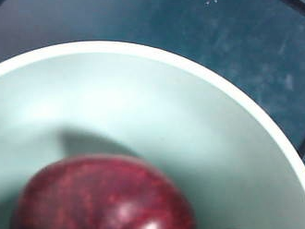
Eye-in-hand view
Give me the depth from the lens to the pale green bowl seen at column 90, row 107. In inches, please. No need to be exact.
It's roughly 6 in from the lens.
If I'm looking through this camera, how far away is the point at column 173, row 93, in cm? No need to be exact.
14 cm from the camera.
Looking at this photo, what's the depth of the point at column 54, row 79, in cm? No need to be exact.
13 cm from the camera.
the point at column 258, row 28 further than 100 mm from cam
Yep
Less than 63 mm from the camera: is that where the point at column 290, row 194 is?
Nope
